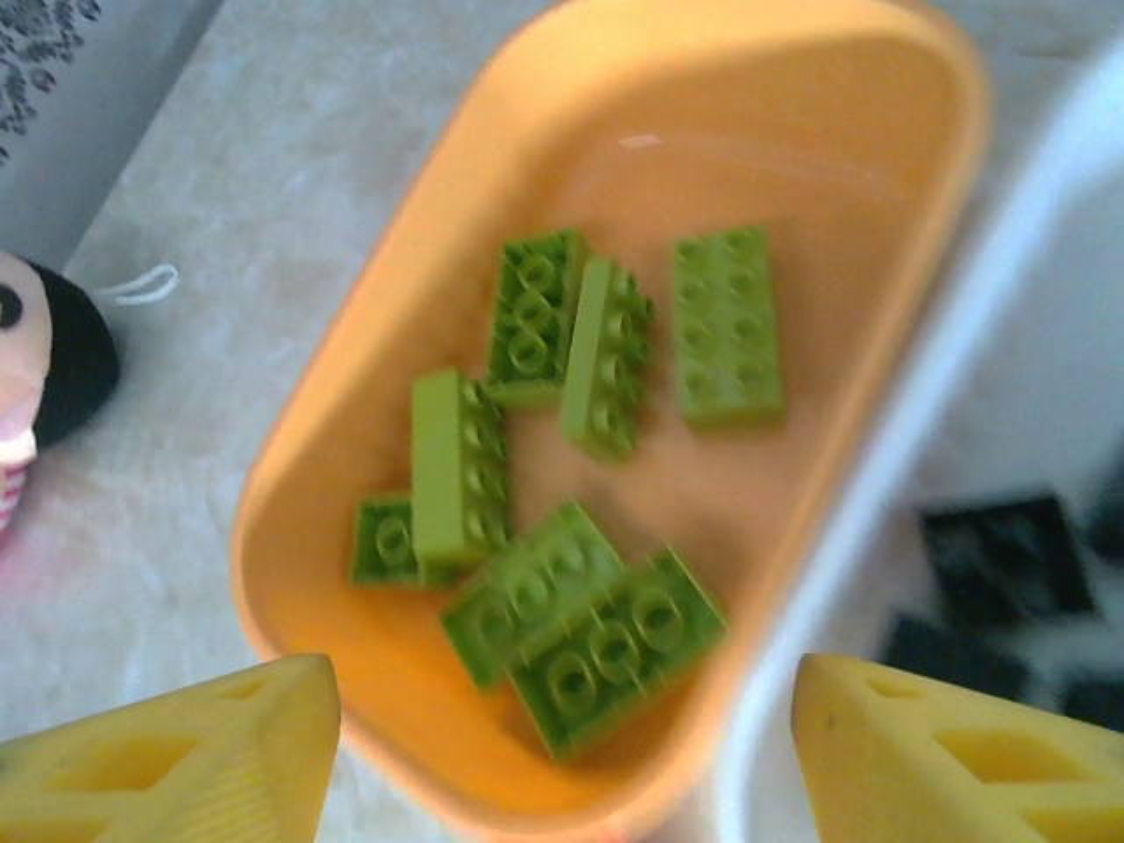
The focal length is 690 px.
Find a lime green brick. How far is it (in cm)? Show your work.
Position in the image: (724, 320)
Opposite edges: (675, 333), (774, 322)
Size in pixels = √((774 − 675)² + (333 − 322)²) = 100 px
Actual size ≈ 3.1 cm
Depth = focal length × actual size ÷ size in pixels = 690 × 3.1 ÷ 100 = 21.4 cm
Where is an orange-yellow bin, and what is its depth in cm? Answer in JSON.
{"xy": [641, 123], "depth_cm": 26.8}
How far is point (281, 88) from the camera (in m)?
0.412
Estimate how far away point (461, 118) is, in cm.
23.7
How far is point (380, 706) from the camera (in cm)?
19.3
